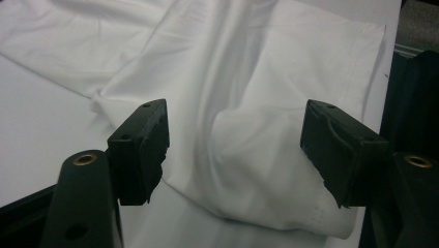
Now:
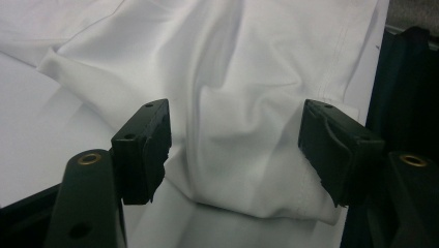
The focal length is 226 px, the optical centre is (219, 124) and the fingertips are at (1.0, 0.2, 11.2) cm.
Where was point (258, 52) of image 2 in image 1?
[273, 81]
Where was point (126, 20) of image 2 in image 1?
[153, 57]
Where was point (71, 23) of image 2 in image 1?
[112, 56]
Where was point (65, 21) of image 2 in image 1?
[107, 54]
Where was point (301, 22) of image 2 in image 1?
[315, 54]
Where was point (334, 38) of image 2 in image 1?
[345, 69]
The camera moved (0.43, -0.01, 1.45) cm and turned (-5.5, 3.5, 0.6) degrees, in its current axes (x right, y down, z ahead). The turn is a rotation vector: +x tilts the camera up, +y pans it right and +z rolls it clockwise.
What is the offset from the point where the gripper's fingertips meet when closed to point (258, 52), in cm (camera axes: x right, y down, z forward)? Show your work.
In image 1: (273, 81)
Lens distortion: small
With the camera's turn undone = (273, 81) rotated by (5.5, -3.5, -0.6) degrees = (259, 58)
Parallax in y = 58 - 52 = 6 px, too small to triangulate
Depth by eye ≈ 13.1 cm
Right of the camera = (x - centre x) × depth / focal length = (258 - 219) × 13.1 / 226 = 2.3 cm
Down from the camera = (y - centre y) × depth / focal length = (52 - 124) × 13.1 / 226 = -4.2 cm
Offset = (right, down, depth) - fingertips = (2.3, -4.2, 13.1) - (1.0, 0.2, 11.2) = (1.3, -4.4, 1.9) cm
Between the fingers? no
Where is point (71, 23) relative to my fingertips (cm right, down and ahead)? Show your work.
In image 1: (112, 56)
Lens distortion: small
With the camera's turn undone = (112, 56) rotated by (5.5, -3.5, -0.6) degrees = (90, 30)
Parallax in x = 90 - 71 = 19 px
Pixels from centre = 90 - 219 = -129 px
Depth = (focal length × move right - pixels from centre × move ahead) / parallax = (226 × 0.43 - (-129) × 1.45) / 19 = (97.18 - (-187.05)) / 19 = 284.23 / 19 = 15.0 cm
Right of the camera ≈ -10.0 cm
Down from the camera ≈ -6.8 cm
Offset = (right, down, depth) - fingertips = (-10.0, -6.8, 15.0) - (1.0, 0.2, 11.2) = (-11.0, -7.0, 3.8) cm
Between the fingers? no
